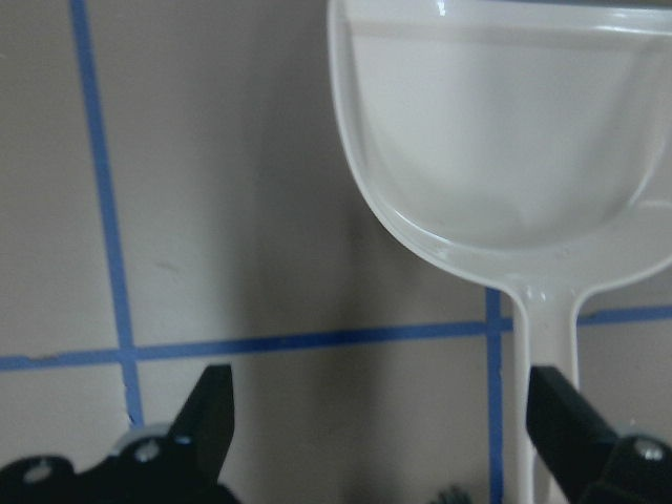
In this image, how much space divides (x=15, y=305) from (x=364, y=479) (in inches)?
9.77

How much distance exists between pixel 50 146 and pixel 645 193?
0.37m

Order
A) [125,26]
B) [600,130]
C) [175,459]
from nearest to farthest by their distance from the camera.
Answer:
[175,459] → [125,26] → [600,130]

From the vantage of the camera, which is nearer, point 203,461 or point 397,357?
point 203,461

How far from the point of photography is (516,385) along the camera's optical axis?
319 millimetres

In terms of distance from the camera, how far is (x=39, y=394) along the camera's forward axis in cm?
30.5

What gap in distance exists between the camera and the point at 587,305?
1.052 ft

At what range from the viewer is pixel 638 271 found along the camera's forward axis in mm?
281

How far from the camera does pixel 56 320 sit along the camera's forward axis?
0.990 feet

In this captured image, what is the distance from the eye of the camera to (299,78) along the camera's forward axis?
0.29 metres

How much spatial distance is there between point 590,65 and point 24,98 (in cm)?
34.4

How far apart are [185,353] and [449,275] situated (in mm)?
176

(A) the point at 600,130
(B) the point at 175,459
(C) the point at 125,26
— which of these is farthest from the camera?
(A) the point at 600,130

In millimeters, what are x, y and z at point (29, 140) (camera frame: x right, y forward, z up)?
(-187, 292, 67)

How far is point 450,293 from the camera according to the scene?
12.33 inches

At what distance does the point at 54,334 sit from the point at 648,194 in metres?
0.39

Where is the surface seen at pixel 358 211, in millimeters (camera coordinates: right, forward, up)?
(11, 305, 25)

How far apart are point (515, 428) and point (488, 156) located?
0.593 ft

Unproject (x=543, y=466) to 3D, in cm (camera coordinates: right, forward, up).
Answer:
(13.2, 31.5, -14.0)

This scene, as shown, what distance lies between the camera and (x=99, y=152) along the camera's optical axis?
0.29 metres

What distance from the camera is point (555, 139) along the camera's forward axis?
1.013 ft

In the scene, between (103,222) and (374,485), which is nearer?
(103,222)

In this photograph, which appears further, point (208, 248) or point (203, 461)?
point (208, 248)
